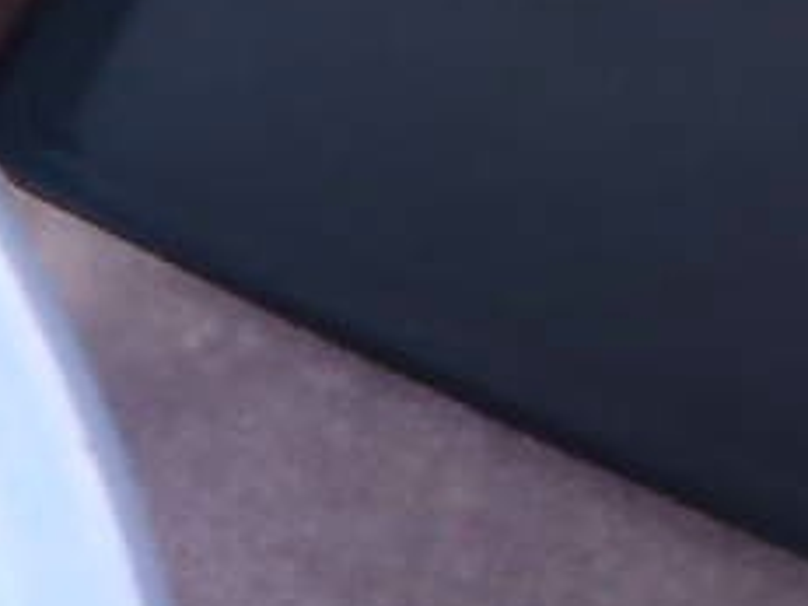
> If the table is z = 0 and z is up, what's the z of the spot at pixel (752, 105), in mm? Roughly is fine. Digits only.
0
